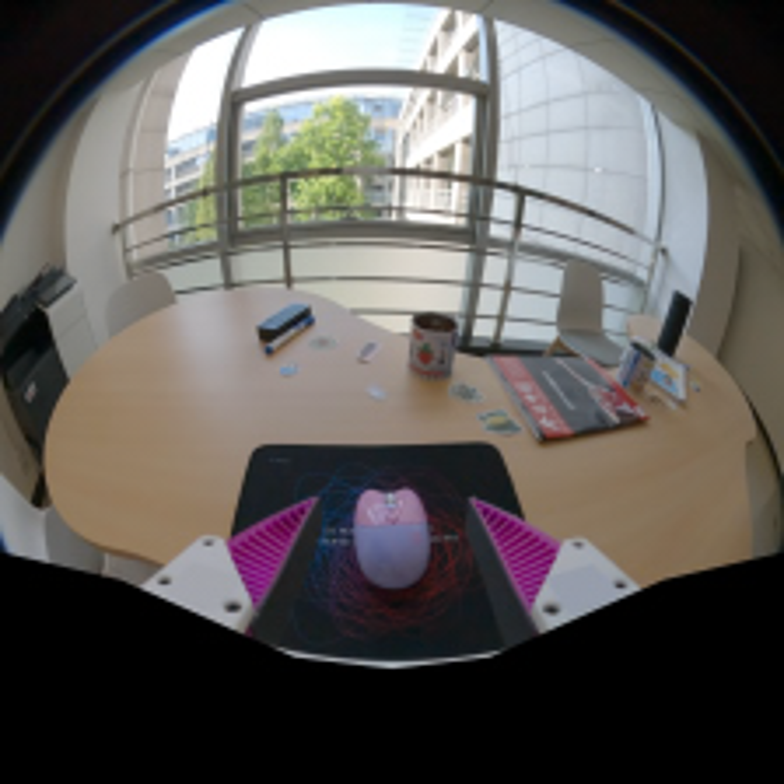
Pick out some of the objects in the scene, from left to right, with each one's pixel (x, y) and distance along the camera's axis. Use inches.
- black mouse pad: [334, 614]; 7.9 in
- small sticker: [365, 355]; 20.6 in
- pink computer mouse: [390, 530]; 9.2 in
- white mug: [432, 348]; 17.2 in
- small sticker: [460, 390]; 18.0 in
- small sticker: [495, 421]; 15.9 in
- magazine: [558, 397]; 17.5 in
- white chair: [579, 330]; 54.5 in
- white mug: [635, 369]; 18.1 in

